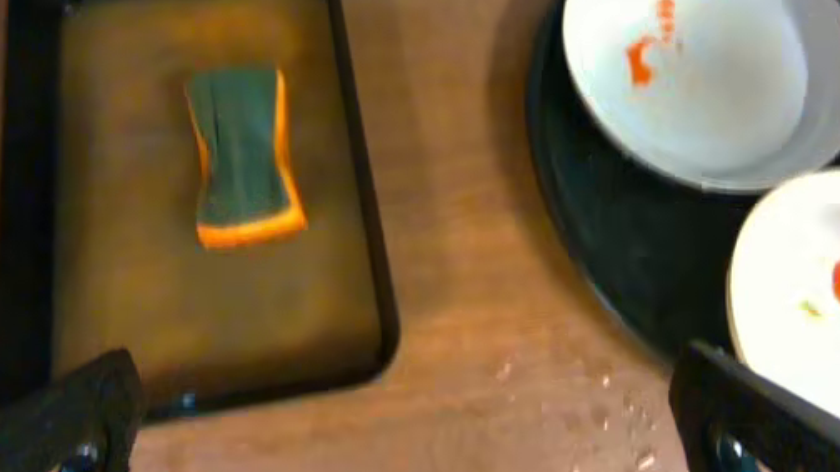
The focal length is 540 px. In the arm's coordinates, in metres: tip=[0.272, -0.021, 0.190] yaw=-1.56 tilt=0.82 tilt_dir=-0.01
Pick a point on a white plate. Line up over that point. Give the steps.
White plate: pixel (710, 35)
Going straight down, the gripper lands at: (397, 385)
Error right in the image: about 0.201 m
Error up in the image: about 0.217 m
Image right, in the arm's axes = (cos(yaw), sin(yaw)) = (cos(-1.56), sin(-1.56)) = (0.011, -1.000)
Image up, in the arm's axes = (-sin(yaw), cos(yaw)) = (1.000, 0.011)
Move = error right * image right + error up * image up = 0.201 * (0.011, -1.000) + 0.217 * (1.000, 0.011) = (0.219, -0.199) m
Goal = tip + move = (0.272, -0.021) + (0.219, -0.199) = (0.491, -0.220) m
Length of the move = sqrt(0.219^2 + (-0.199)^2) = 0.296 m
Lined up before moving (within 0.02 m)? 0.296 >= 0.02, so no
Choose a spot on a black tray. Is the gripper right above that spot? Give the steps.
Black tray: pixel (647, 230)
Going straight down, the gripper lands at: (397, 385)
Error right in the image: about 0.142 m
Error up in the image: about 0.084 m
Image right, in the arm's axes = (cos(yaw), sin(yaw)) = (cos(-1.56), sin(-1.56)) = (0.011, -1.000)
Image up, in the arm's axes = (-sin(yaw), cos(yaw)) = (1.000, 0.011)
Move = error right * image right + error up * image up = 0.142 * (0.011, -1.000) + 0.084 * (1.000, 0.011) = (0.086, -0.141) m
Goal = tip + move = (0.272, -0.021) + (0.086, -0.141) = (0.358, -0.162) m
Length of the move = sqrt(0.086^2 + (-0.141)^2) = 0.165 m
Lined up (within 0.02 m)? 0.165 >= 0.02, so no
